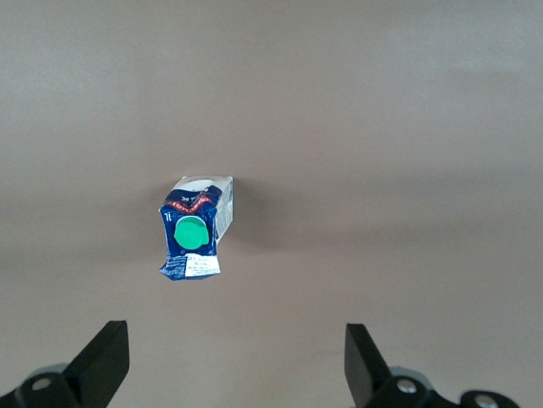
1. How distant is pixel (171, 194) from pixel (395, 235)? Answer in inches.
approx. 14.0 inches
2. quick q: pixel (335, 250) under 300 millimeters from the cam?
no
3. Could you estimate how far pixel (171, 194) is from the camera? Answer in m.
approx. 0.431 meters
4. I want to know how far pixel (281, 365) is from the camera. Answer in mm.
approx. 638 millimeters
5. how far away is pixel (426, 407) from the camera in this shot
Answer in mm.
approx. 100 millimeters
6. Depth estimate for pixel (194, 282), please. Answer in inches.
approx. 23.3 inches
